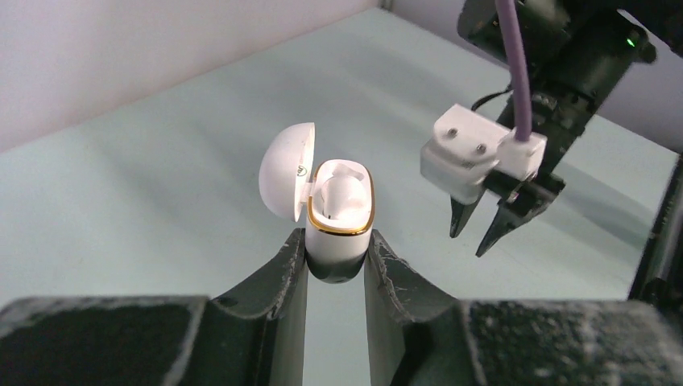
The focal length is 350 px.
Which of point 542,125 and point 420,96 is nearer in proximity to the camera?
point 542,125

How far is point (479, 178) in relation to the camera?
195mm

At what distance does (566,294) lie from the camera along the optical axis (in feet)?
1.359

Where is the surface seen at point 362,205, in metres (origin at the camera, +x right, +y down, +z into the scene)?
(0.006, 0.004, 0.116)

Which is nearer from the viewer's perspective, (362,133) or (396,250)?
(396,250)

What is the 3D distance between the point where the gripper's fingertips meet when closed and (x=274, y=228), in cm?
29.1

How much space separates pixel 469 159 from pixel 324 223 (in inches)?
4.72

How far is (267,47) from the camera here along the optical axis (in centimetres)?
70.2

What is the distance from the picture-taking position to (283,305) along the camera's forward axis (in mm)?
74

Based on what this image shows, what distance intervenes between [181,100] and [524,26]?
0.514 meters

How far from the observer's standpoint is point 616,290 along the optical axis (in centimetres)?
42.7

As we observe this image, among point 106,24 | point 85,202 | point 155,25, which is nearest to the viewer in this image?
point 85,202

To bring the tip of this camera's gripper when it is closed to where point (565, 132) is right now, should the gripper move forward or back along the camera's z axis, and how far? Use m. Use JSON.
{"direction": "forward", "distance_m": 0.100}

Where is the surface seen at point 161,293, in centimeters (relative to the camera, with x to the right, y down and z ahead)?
(-19.2, 10.5, 36.2)

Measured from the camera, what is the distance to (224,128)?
1.743ft

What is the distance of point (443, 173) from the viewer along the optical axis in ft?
0.684

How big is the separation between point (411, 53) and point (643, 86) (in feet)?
1.454

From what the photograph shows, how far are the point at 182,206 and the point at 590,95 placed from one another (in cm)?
43.0

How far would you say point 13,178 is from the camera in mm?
432

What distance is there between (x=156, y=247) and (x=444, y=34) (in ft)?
2.620

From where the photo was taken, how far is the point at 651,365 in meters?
0.030

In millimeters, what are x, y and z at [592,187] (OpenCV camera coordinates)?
(389, -9, 538)

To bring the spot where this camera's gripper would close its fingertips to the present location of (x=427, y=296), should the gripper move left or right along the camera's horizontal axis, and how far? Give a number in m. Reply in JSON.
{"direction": "right", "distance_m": 0.021}

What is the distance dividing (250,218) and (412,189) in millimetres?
225

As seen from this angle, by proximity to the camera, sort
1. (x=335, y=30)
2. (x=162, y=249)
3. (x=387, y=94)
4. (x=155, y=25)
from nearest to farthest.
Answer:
(x=162, y=249), (x=155, y=25), (x=387, y=94), (x=335, y=30)

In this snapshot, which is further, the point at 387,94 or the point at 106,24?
the point at 387,94

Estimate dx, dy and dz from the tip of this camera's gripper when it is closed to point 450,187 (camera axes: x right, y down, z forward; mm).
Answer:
(66, -22, 62)
